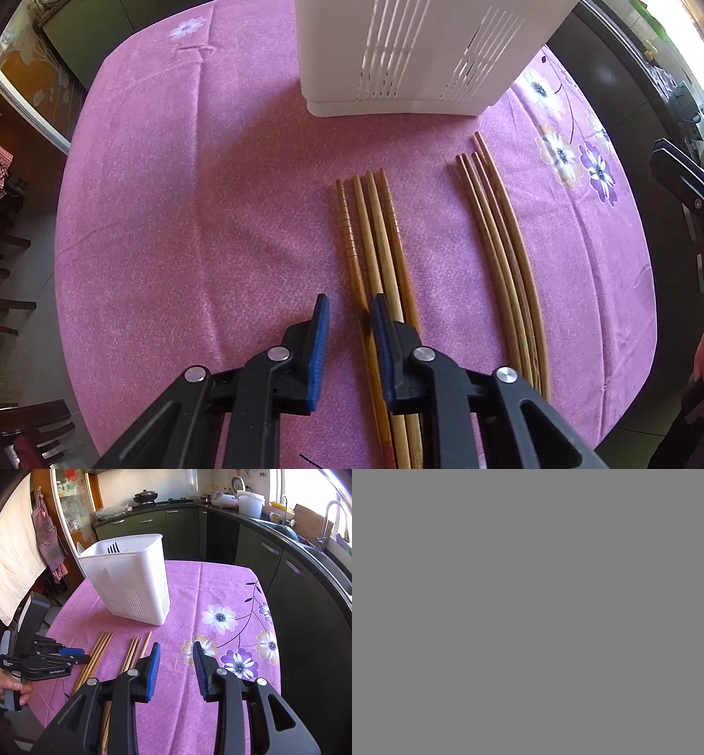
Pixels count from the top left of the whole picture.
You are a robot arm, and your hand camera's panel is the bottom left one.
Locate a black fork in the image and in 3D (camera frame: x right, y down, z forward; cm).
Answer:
(113, 548), at (-10.8, -11.5, 20.1)

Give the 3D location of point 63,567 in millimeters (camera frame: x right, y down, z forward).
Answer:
(-1108, -459, 943)

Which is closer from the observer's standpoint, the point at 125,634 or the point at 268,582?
the point at 125,634

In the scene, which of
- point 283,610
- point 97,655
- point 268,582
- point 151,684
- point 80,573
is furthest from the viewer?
point 80,573

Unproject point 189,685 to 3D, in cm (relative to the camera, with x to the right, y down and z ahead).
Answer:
(2.2, 10.9, 18.6)

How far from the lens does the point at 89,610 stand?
312mm

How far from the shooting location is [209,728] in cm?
13.9

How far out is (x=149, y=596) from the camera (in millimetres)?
195

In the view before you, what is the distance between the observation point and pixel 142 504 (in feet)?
4.241

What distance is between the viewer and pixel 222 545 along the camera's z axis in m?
1.030

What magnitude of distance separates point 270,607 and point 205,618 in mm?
588

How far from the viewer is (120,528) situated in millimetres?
1284

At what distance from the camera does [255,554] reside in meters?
0.637

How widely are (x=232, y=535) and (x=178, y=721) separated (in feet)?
3.488

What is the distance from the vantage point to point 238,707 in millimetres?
50

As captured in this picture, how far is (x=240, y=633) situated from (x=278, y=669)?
0.107m

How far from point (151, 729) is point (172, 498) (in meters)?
2.260

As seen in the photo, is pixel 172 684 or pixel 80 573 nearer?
pixel 172 684
